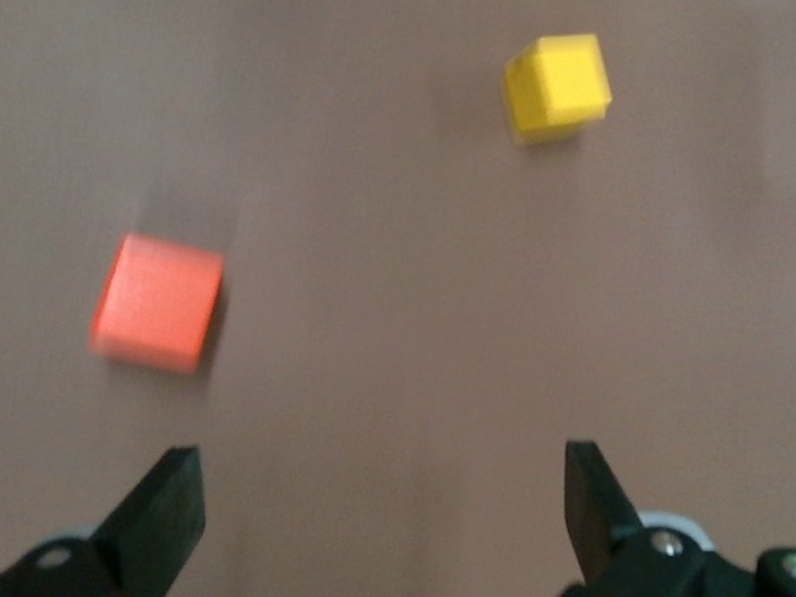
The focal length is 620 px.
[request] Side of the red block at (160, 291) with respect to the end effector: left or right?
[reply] Left
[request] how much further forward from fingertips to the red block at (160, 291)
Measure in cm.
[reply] 13.0cm
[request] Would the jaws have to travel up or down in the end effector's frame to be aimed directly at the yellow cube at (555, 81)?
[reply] Up
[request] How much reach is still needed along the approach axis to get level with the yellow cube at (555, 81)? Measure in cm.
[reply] 24.4cm
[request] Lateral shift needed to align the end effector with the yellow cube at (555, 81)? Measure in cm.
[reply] 9.4cm to the right
